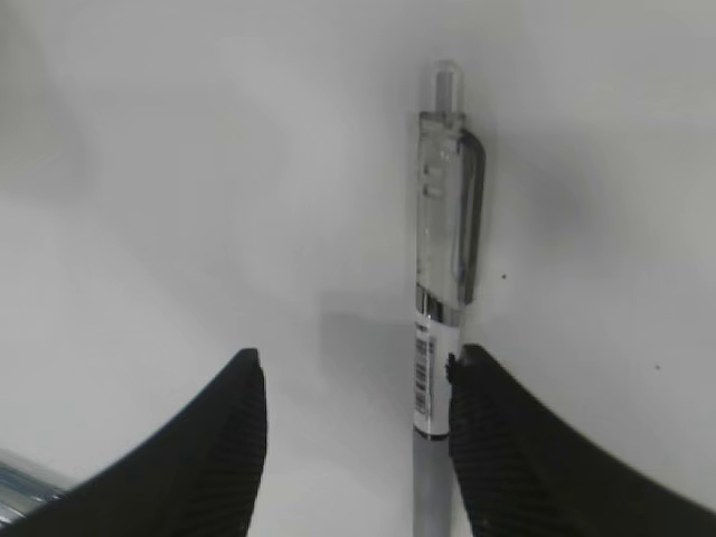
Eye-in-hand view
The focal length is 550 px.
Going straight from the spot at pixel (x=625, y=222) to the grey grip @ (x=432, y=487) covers 8.7 cm.
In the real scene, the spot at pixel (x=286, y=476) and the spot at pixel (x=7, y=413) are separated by 9.4 cm, point to point.
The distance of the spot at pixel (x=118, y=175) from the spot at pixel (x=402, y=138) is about 7.7 cm.
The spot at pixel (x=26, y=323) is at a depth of 16.8 cm.
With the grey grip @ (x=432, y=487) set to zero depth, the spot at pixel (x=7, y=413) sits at 2.7 cm.
